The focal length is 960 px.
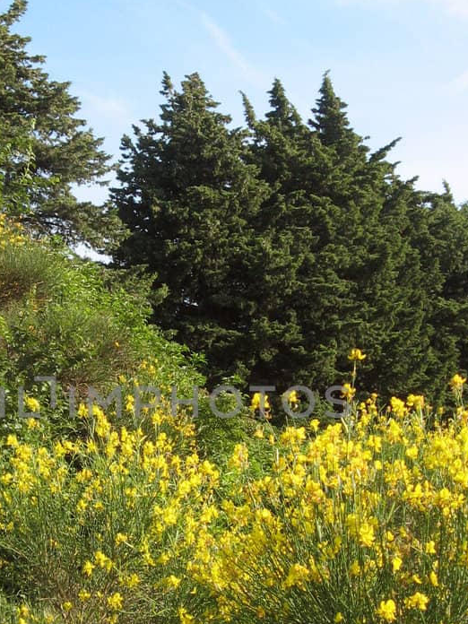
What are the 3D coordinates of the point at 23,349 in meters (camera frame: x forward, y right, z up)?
(7.08, -1.58, -0.28)

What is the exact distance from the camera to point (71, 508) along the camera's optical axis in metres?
4.36

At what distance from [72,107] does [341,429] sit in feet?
53.3

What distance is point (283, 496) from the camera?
2822mm

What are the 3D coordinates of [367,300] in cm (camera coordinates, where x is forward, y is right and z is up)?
(1818, 244, 18)

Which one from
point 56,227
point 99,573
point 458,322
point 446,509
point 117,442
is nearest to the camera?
point 446,509

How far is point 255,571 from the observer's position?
266 centimetres

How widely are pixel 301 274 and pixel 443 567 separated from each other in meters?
14.5

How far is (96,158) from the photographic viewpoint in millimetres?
19265

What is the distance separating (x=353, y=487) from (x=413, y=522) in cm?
22

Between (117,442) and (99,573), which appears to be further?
(117,442)

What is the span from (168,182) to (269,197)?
1.86m

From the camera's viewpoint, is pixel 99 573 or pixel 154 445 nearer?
pixel 99 573

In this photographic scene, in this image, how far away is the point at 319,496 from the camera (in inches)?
100

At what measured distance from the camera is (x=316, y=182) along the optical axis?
61.2 ft

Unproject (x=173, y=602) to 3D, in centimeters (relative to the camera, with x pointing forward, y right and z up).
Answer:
(401, -26, -125)

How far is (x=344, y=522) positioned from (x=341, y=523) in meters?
0.07

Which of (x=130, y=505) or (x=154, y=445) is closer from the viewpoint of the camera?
(x=130, y=505)

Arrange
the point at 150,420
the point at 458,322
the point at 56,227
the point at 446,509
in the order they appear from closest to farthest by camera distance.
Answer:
the point at 446,509 → the point at 150,420 → the point at 56,227 → the point at 458,322

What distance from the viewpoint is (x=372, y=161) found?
2124 centimetres

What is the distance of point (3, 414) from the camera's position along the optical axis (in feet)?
20.9

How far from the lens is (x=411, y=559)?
2395 mm

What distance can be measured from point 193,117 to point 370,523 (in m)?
15.0
